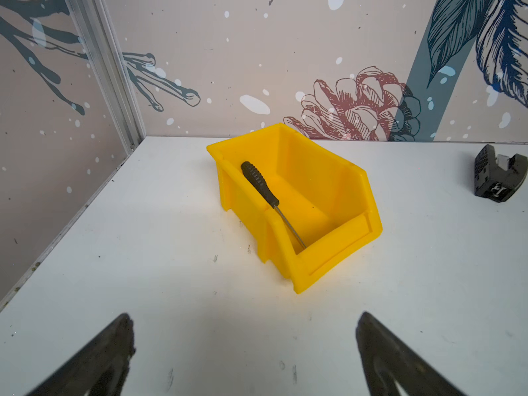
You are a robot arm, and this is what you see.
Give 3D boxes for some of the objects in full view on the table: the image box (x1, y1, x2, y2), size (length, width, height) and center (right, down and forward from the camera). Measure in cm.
- yellow plastic bin: [207, 124, 382, 294]; [17.7, 12.4, 7.8]; [2.6, -0.1, 27.2] cm

